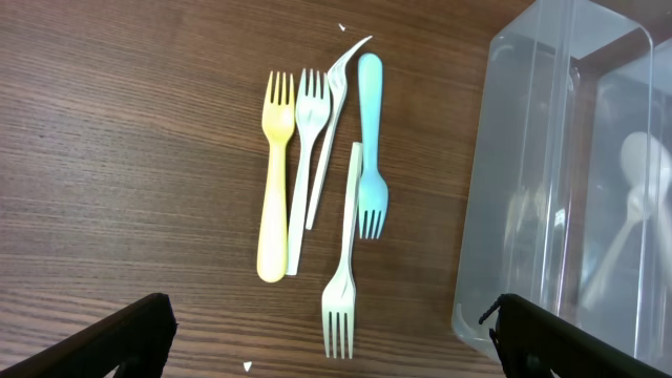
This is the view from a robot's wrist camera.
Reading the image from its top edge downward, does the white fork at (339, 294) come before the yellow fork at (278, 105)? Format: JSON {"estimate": "no"}
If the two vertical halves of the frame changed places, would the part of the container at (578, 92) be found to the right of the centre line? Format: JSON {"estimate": "no"}
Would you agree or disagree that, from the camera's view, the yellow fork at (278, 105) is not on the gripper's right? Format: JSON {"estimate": "agree"}
